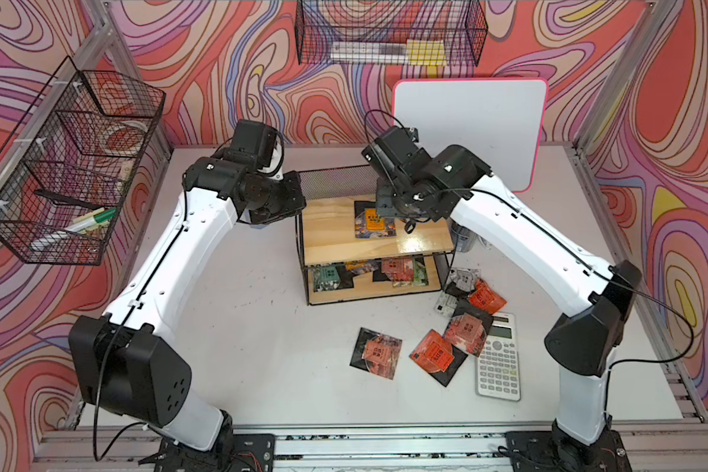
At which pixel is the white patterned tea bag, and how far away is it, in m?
(464, 279), 0.939 m
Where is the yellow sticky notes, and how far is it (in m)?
(419, 48), 0.924 m
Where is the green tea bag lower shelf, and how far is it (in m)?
(324, 279), 0.945 m
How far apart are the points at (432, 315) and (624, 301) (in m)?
0.458
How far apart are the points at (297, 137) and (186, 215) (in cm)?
75.5
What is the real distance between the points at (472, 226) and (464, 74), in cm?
67.5
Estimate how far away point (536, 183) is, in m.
1.067
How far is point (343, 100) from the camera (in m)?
1.154
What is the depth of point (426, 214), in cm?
69.9
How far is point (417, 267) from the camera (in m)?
0.966
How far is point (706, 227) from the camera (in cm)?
82.6
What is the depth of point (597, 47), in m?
1.039
